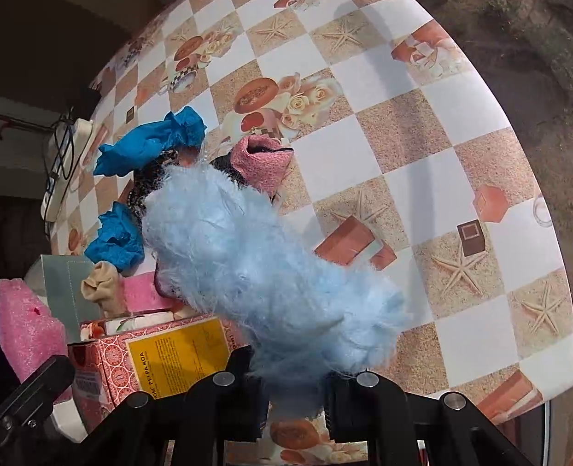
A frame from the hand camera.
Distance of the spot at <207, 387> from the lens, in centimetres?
7.4 centimetres

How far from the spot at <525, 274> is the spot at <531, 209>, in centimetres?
5.3 centimetres

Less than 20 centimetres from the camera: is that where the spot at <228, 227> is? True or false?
true

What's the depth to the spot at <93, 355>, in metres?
0.139 metres

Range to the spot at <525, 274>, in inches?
6.5 inches

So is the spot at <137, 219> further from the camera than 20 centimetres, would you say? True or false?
true

